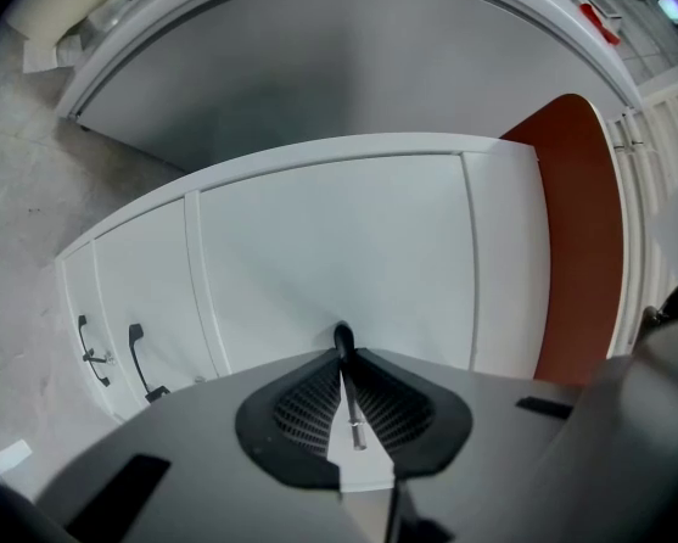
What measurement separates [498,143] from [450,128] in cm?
59.4

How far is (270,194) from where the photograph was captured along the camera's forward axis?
0.09 meters

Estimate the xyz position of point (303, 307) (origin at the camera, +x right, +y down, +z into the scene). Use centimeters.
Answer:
(-1.9, 2.0, 9.8)

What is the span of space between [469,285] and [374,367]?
85 millimetres

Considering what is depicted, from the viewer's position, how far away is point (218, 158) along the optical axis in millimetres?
541

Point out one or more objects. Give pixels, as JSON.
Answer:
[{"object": "black handle", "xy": [341, 340]}]

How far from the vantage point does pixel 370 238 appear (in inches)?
4.22

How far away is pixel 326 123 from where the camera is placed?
1.434ft

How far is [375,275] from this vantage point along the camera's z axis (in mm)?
107

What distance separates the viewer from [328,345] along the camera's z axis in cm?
10.9

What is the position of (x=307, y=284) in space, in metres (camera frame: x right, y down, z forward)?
(-0.017, 0.007, 0.096)

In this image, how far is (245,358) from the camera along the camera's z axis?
0.347 feet

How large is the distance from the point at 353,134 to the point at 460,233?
0.58 m

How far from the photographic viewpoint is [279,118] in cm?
39.0
